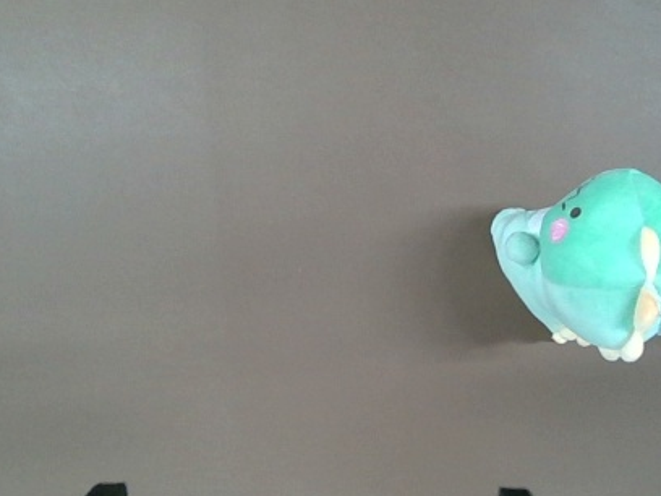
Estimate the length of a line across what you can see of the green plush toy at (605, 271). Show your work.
Physical span ~ 12.3 cm
Edges: (575, 188), (637, 357)
Span in pixels = sqrt((637 - 575)**2 + (357 - 188)**2) = 180 px
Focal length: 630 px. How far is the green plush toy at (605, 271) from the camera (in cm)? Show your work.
Distance = focal length * physical span / span in pixels = 630 * 12.3 / 180 = 43.0 cm
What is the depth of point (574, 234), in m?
0.425
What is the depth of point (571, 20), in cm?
55.0
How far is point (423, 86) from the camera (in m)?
0.558
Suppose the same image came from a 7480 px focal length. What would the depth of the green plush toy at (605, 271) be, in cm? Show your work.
Distance = focal length * physical span / span in pixels = 7480 * 12.3 / 180 = 511.1 cm
